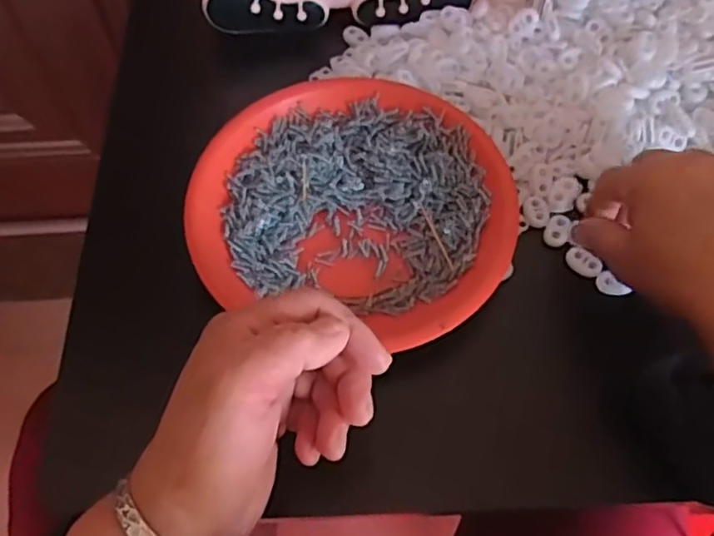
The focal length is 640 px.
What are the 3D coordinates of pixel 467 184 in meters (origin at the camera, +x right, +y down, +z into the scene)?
(0.069, -0.053, 0.403)

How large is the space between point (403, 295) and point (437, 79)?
0.156 metres

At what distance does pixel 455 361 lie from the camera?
1.331 feet

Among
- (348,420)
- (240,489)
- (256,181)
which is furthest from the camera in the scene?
(256,181)

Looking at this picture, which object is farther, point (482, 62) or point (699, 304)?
point (482, 62)

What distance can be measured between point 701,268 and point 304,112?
25.7 centimetres

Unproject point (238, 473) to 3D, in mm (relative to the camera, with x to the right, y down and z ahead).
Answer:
(-45, 77, 241)

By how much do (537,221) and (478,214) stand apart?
4.2 centimetres

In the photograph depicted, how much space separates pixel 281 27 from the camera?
0.476 metres

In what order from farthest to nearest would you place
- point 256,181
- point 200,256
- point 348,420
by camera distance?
point 256,181, point 200,256, point 348,420

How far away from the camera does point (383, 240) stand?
40.0 centimetres

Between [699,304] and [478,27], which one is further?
[478,27]

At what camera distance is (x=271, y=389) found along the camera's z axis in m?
0.246

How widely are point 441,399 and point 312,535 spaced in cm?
73.2

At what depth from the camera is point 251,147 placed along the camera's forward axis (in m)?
0.418

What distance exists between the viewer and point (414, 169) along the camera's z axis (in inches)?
16.24

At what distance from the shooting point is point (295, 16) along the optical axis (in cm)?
47.0

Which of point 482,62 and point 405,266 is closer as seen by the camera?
point 405,266

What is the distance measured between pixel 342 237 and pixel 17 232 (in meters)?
1.350

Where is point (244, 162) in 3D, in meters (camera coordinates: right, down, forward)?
(-0.073, -0.068, 0.413)

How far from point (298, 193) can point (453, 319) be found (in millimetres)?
129

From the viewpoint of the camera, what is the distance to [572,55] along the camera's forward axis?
0.434 m

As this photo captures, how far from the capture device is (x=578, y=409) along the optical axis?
39.1cm
